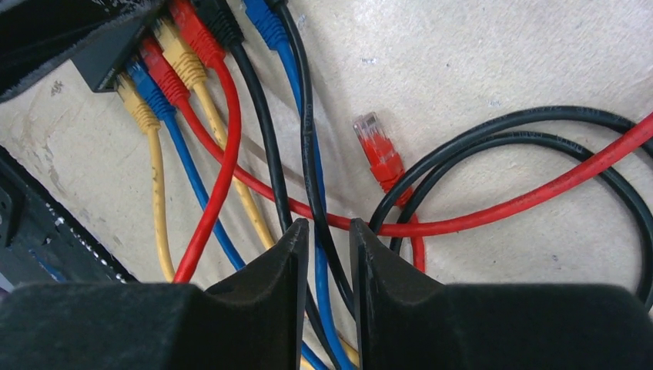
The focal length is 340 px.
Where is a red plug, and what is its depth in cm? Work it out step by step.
Pixel: (162, 72)
Endpoints: (142, 41), (182, 102)
Apparent span = sqrt((182 - 142)^2 + (102 - 41)^2) = 73 px
Real span ≈ 3.6 cm
Distance = focal length * real span / apparent span = 340 * 3.6 / 73 = 16.8 cm
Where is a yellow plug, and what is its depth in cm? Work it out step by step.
Pixel: (180, 55)
Endpoints: (154, 22), (200, 82)
Apparent span = sqrt((200 - 154)^2 + (82 - 22)^2) = 76 px
Real span ≈ 3.7 cm
Distance = focal length * real span / apparent span = 340 * 3.7 / 76 = 16.6 cm
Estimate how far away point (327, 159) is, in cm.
16.9
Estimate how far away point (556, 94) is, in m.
0.125
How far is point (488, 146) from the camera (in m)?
0.136
